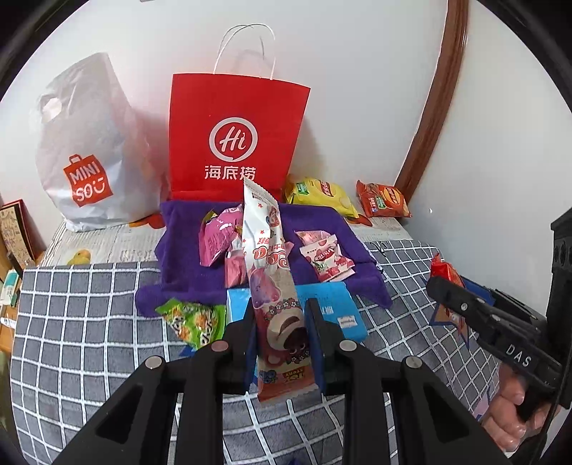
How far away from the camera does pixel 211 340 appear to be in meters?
0.22

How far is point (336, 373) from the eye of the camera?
65mm

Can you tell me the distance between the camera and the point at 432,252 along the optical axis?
20.32 inches

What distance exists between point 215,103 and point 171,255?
246mm

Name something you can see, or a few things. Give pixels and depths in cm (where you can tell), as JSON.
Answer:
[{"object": "grey checked bed cover", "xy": [82, 322]}, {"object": "white plastic bag", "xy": [89, 143]}, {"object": "green packet", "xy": [193, 318], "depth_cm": 21.7}, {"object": "purple cloth", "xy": [179, 232], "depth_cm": 32.7}, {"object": "red paper bag", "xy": [236, 136], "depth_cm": 33.6}, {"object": "blue box", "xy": [339, 307], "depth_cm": 25.0}]

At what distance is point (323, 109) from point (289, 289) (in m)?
0.51

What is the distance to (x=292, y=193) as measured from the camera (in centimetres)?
47.1

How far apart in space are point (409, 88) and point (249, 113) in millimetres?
511

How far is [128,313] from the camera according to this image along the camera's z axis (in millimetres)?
229

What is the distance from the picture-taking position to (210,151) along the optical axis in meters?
0.34

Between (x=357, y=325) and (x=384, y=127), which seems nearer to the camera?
(x=357, y=325)

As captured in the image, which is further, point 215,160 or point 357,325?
point 215,160

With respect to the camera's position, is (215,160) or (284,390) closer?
(284,390)

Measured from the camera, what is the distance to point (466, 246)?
472 mm

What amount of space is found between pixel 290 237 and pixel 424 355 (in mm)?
323

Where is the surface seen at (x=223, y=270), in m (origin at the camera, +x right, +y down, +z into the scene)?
(-0.086, 0.031, 0.313)

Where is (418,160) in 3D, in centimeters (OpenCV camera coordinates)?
(45.0, -29.3, 58.5)

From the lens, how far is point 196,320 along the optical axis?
217 mm
